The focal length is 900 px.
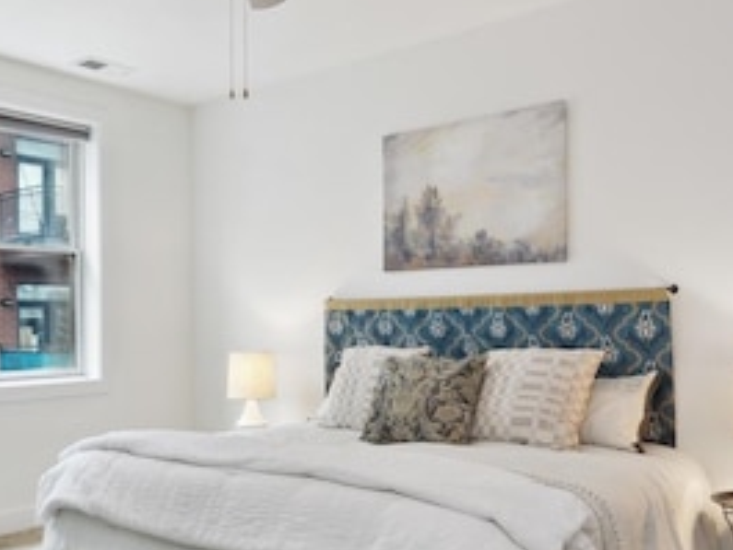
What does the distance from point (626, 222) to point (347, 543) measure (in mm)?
2269

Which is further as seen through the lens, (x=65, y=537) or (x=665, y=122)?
(x=665, y=122)

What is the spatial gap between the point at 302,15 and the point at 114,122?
1675 mm

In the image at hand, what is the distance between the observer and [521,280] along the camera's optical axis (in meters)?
4.55

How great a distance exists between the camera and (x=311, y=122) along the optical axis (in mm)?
5317

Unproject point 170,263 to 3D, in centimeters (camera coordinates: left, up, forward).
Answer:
(128, 7, 572)

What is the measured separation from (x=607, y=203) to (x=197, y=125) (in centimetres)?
277

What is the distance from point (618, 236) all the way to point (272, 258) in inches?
80.9

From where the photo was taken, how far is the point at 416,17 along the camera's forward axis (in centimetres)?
445

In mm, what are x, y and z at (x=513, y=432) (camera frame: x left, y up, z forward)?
(-572, -644, 3884)

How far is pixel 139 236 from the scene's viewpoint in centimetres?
553

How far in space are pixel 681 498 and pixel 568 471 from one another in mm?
569

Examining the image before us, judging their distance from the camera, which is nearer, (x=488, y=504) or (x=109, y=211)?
(x=488, y=504)

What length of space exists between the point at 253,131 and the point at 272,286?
983mm

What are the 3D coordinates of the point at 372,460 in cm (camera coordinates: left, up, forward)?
(0, -60, 298)

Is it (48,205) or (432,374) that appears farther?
(48,205)

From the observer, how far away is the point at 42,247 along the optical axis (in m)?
5.08

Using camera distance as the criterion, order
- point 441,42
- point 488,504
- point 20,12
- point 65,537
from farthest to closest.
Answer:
point 441,42, point 20,12, point 65,537, point 488,504

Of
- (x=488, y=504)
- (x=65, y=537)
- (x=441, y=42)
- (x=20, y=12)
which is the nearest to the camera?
(x=488, y=504)

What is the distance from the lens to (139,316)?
5.51 metres

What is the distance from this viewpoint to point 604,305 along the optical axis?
427 centimetres

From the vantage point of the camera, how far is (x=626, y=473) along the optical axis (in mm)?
3416

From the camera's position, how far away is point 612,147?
169 inches
